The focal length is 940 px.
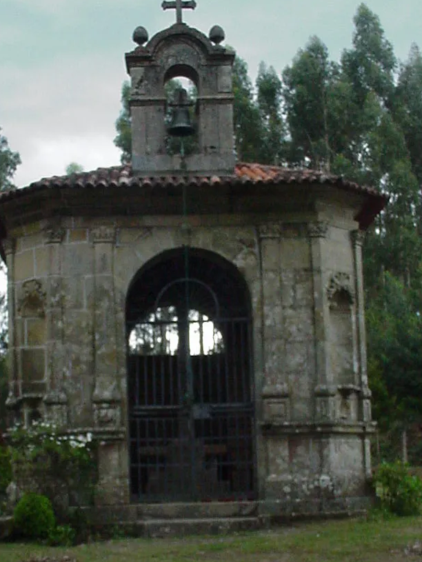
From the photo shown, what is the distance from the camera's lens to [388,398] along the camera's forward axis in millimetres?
25711

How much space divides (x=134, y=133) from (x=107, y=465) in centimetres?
489

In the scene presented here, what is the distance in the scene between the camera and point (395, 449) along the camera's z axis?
29.8 meters

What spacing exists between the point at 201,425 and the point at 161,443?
89 cm

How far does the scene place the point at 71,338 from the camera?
13065mm

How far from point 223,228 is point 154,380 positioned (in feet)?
7.90

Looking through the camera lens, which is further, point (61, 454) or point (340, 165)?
point (340, 165)

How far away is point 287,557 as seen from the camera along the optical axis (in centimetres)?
980

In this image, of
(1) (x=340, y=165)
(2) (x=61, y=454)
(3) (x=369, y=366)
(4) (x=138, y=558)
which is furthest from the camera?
(1) (x=340, y=165)

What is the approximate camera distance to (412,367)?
91.0ft

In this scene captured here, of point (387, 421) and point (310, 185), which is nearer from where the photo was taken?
point (310, 185)

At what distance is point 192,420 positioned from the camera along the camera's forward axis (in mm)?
13208

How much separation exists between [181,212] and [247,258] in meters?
1.15

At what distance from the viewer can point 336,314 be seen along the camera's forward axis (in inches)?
551

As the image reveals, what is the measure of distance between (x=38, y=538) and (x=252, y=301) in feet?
14.4

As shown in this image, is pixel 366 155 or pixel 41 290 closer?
pixel 41 290

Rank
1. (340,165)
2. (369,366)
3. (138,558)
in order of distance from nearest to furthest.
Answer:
(138,558), (369,366), (340,165)

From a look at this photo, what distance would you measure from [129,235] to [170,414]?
267cm

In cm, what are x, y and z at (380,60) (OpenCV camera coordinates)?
(653, -848, 3690)

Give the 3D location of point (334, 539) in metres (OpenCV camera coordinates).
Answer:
(1.44, 3.02, 10.88)

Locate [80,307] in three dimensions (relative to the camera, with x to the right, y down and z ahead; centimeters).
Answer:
(-184, 38, 1315)

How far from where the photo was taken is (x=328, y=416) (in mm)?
13014

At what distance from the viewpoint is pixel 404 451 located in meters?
27.2
